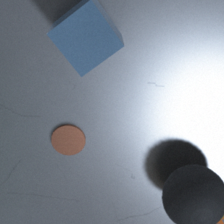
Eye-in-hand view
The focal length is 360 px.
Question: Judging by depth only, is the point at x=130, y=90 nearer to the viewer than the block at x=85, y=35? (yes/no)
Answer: No

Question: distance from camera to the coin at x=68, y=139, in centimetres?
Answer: 22.1 centimetres

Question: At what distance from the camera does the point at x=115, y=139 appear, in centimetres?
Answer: 22.4 centimetres

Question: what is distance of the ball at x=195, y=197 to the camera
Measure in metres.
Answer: 0.200 metres

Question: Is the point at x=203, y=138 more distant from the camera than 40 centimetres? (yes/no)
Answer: No

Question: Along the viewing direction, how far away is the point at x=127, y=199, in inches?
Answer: 9.6 inches

